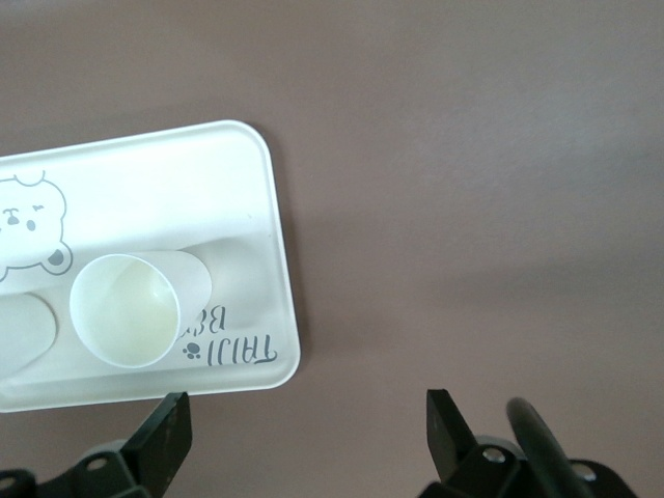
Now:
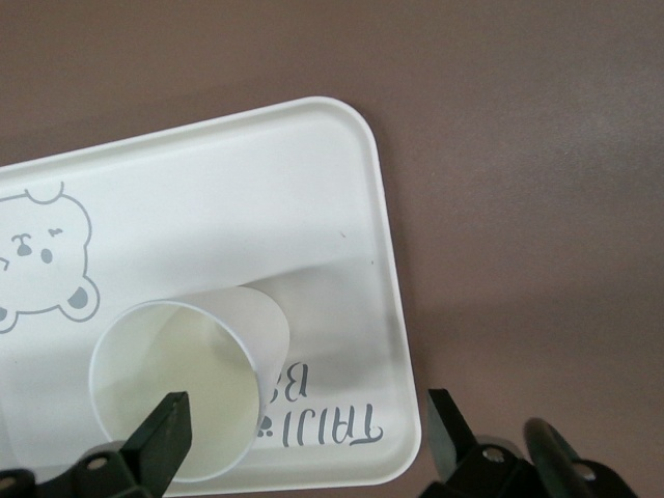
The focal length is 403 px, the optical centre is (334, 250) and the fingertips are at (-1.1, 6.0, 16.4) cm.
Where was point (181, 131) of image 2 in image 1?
[134, 138]
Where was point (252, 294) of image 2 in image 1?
[186, 256]
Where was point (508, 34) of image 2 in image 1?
[365, 81]
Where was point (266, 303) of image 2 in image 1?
[195, 263]
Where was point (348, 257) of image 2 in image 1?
[253, 232]
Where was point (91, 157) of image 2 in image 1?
[67, 153]
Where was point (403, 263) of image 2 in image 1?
[291, 237]
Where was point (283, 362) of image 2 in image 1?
[205, 303]
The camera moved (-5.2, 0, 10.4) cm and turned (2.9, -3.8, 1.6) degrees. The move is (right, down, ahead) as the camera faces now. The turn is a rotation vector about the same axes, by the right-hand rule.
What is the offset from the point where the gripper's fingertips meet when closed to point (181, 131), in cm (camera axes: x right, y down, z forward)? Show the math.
Same point in image 1: (134, 138)
Lens distortion: small
With the camera's turn undone = (134, 138) rotated by (-2.9, 3.8, -1.6) degrees = (166, 168)
Shift in y = 168 - 131 = 37 px
Pixels from centre = 168 - 250 = -82 px
Depth = (focal length · move down - pixels from centre · move ahead) / shift = (403 · 0 - (-82) · 10.4) / 37 = (0 - (-852.8)) / 37 = 852.8 / 37 = 23.0 cm
Right of the camera ≈ -8.9 cm
Down from the camera ≈ -6.9 cm
Offset = (right, down, depth) - fingertips = (-8.9, -6.9, 23.0) - (-1.1, 6.0, 16.4) = (-7.8, -12.9, 6.6) cm
Between the fingers? no
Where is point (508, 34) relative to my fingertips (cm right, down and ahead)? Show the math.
Same point in image 1: (365, 81)
Lens distortion: small
With the camera's turn undone = (365, 81) rotated by (-2.9, 3.8, -1.6) degrees = (387, 102)
Shift in x = 387 - 508 = -121 px
Pixels from centre = 387 - 334 = 53 px
Depth = (focal length · move right - pixels from centre · move ahead) / shift = (403 · (-5.2) - 53 · 10.4) / (-121) = (-2095.6 - 551.2) / (-121) = -2646.8 / (-121) = 21.9 cm
Right of the camera ≈ 9.6 cm
Down from the camera ≈ -11.9 cm
Offset = (right, down, depth) - fingertips = (9.6, -11.9, 21.9) - (-1.1, 6.0, 16.4) = (10.7, -17.9, 5.5) cm
Between the fingers? no
